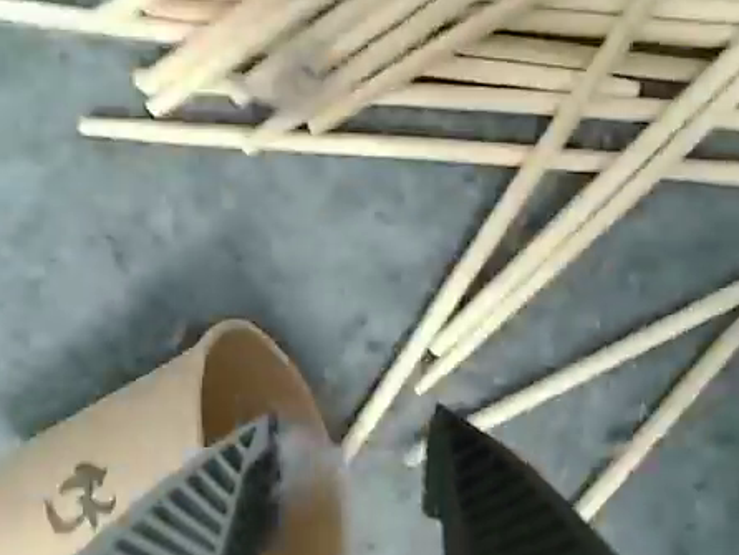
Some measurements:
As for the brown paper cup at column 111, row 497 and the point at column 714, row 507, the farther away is the point at column 714, row 507.
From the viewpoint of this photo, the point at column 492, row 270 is 209 mm away.
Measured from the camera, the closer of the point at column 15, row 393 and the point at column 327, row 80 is the point at column 327, row 80.
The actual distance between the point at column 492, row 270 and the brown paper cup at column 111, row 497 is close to 115 mm.
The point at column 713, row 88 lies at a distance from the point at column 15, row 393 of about 211 mm.
